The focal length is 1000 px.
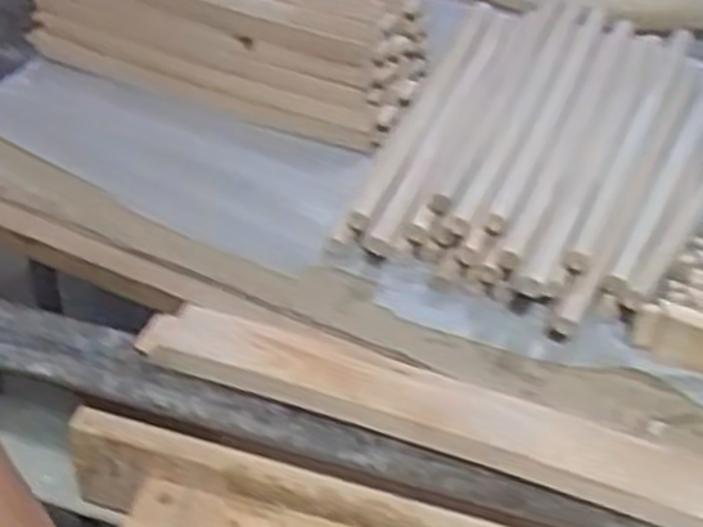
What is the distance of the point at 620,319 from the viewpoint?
804 millimetres

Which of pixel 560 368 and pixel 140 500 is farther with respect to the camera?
pixel 560 368

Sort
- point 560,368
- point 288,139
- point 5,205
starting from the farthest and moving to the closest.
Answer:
point 288,139 → point 5,205 → point 560,368

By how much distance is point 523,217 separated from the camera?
81.5 centimetres

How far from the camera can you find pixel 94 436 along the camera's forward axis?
647 mm

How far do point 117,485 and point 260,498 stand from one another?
0.114m

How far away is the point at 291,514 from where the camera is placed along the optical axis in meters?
0.621

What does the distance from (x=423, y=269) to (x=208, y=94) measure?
0.307 m

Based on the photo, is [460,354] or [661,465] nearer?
[661,465]

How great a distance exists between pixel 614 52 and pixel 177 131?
0.479m

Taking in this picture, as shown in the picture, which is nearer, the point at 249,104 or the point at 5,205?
the point at 5,205

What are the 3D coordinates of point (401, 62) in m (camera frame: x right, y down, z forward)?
(0.048, -0.196, 0.977)

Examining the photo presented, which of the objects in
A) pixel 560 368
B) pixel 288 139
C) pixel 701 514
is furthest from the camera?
pixel 288 139

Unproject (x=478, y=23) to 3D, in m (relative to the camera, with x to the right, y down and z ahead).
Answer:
(0.146, -0.278, 1.166)

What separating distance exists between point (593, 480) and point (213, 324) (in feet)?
0.844

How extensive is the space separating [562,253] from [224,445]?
31.2cm

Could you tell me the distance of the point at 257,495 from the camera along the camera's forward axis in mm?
636

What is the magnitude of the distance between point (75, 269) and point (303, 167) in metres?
0.238

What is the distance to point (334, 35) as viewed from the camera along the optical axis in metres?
0.912

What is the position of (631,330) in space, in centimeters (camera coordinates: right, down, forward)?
(21.6, 5.2, 79.5)

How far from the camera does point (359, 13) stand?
0.940 metres

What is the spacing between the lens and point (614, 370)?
0.771 m

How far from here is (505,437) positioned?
0.605 metres
